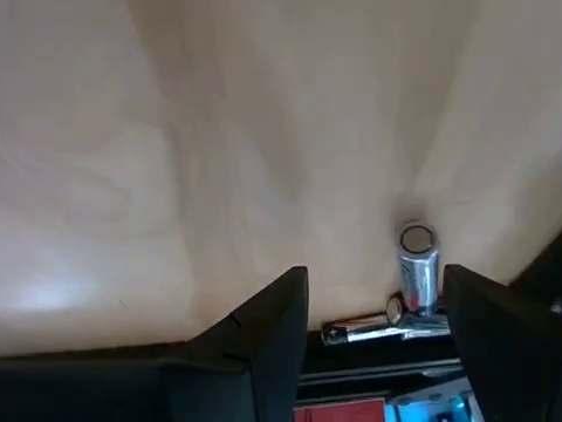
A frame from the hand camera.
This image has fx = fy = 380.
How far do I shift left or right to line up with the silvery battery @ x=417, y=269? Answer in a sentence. The lateral offset of the silvery battery @ x=417, y=269 from the gripper fingertips is 1.5 cm to the right.
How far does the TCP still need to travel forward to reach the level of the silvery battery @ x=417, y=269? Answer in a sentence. The axial distance from the jaws to the silvery battery @ x=417, y=269 is 1.1 cm.
